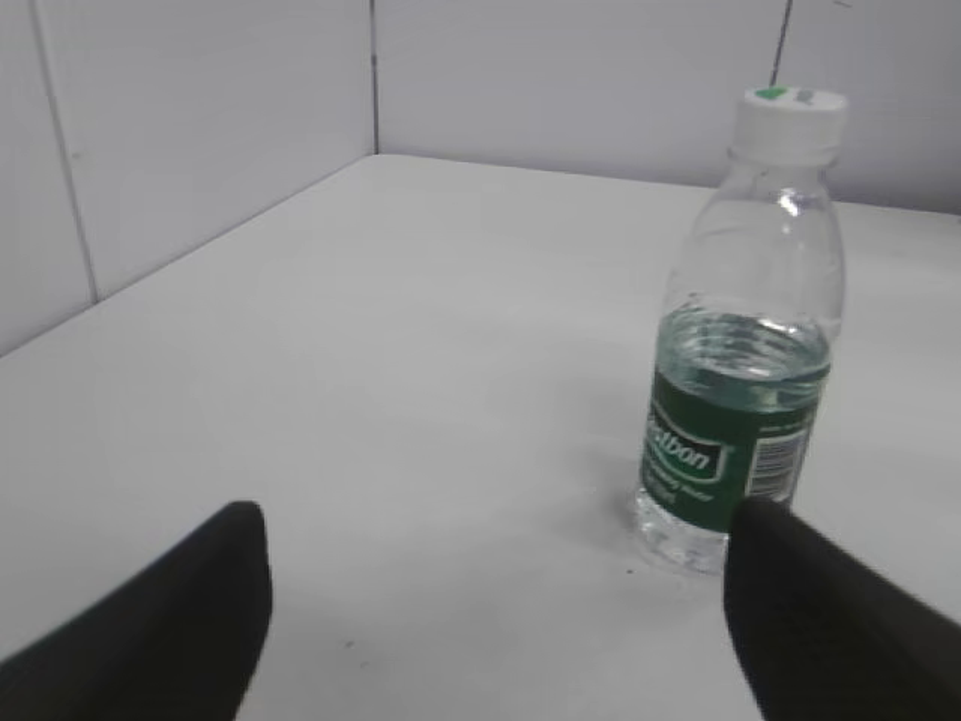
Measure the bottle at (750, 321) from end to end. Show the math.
Real size ≈ 17.6 cm
Edges: (699, 569), (799, 88)
Apparent size = √((799 - 699)² + (569 - 88)²) = 491 px
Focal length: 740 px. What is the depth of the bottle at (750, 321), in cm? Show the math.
Distance = focal length · real size / apparent size = 740 · 17.6 / 491 = 26.5 cm
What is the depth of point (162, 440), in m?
0.351
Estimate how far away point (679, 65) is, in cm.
73.0
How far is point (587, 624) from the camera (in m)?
0.266
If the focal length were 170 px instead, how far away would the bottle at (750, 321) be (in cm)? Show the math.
Distance = focal length · real size / apparent size = 170 · 17.6 / 491 = 6.1 cm
